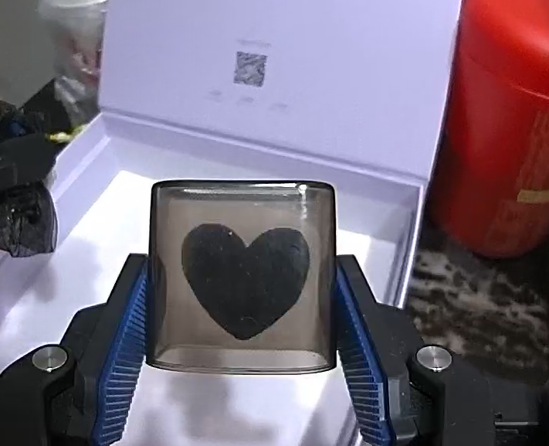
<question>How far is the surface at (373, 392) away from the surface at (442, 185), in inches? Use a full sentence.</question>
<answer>The surface at (373, 392) and the surface at (442, 185) sit about 8.9 in from each other.</answer>
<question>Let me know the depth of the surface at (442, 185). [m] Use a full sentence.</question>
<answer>In this image, the depth of the surface at (442, 185) is roughly 0.280 m.</answer>
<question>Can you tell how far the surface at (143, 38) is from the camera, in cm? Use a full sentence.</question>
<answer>Looking through the camera, the surface at (143, 38) is about 28.1 cm away.</answer>
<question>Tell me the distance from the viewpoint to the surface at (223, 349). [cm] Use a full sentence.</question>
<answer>The estimated depth of the surface at (223, 349) from the camera is 10.0 cm.</answer>
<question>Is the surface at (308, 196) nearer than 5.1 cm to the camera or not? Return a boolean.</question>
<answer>False</answer>
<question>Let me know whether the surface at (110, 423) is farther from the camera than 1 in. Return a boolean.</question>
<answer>True</answer>
